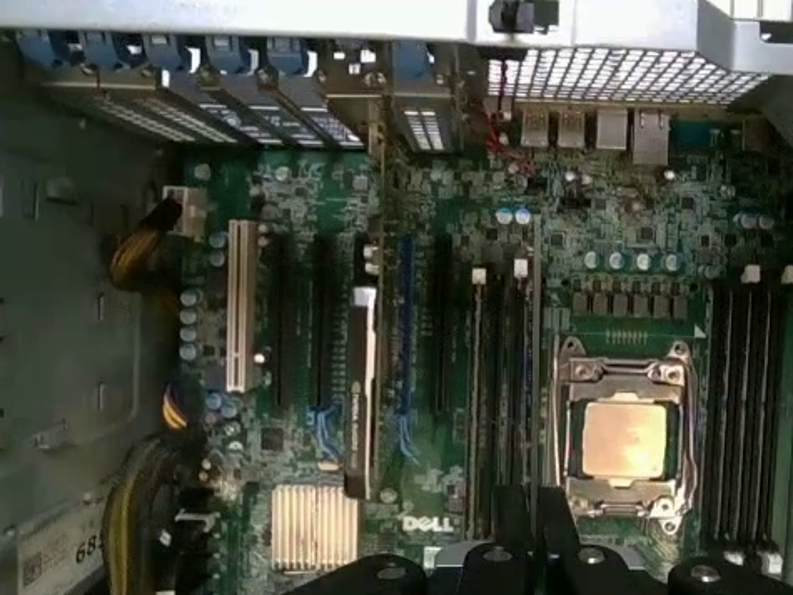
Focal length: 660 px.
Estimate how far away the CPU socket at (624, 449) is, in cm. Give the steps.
Physical span ≈ 8.0 cm
Opposite edges: (624, 360), (624, 513)
Span in the image = 513 - 360 = 153 px
Depth = focal length × physical span / span in the image = 660 × 8.0 / 153 = 34.5 cm
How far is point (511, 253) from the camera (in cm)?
33.8
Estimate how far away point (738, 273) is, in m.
0.339
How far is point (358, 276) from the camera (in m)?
0.331
